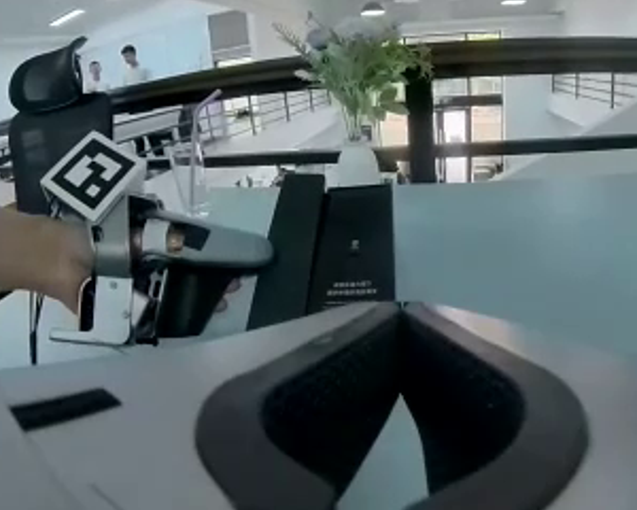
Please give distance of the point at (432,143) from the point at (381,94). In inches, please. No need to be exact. 11in.
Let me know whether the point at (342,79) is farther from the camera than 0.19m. Yep.
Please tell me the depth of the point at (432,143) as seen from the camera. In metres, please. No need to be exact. 0.64m.
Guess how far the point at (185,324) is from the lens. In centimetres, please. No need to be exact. 29cm.
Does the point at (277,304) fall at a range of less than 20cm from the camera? Nope.
